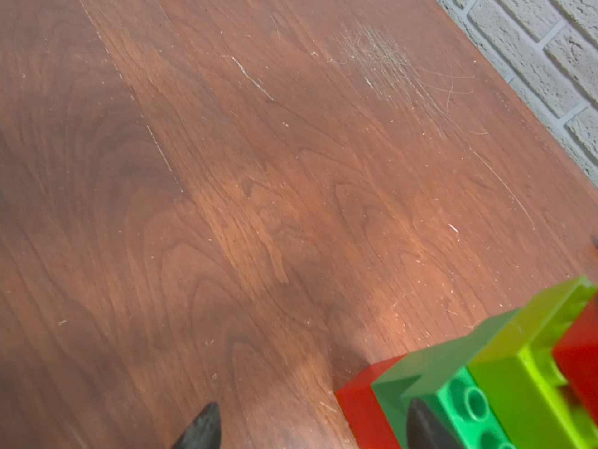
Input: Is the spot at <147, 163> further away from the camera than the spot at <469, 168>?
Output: No
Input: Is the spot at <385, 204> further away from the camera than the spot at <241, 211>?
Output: Yes
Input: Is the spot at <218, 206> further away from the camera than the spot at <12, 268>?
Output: Yes
